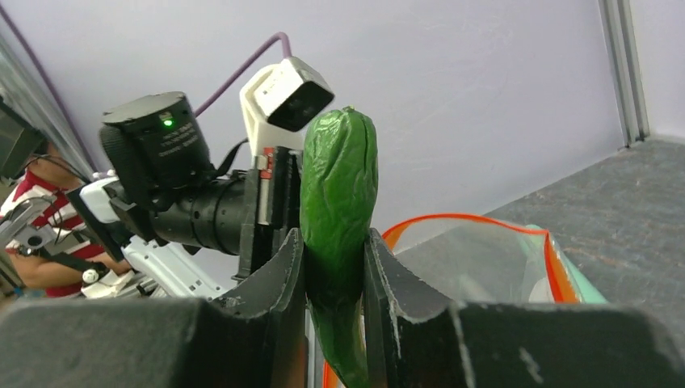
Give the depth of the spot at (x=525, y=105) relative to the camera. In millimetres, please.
About 683 mm

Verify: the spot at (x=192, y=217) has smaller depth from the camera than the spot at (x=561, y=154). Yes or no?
Yes

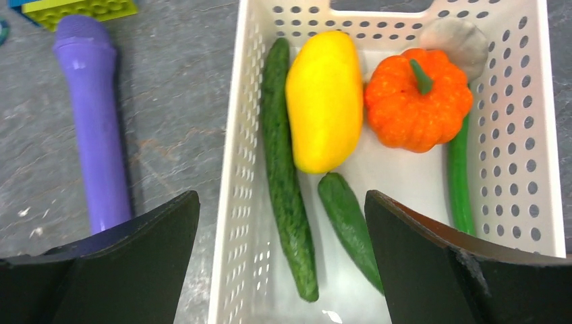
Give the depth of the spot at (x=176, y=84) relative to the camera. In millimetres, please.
About 292 mm

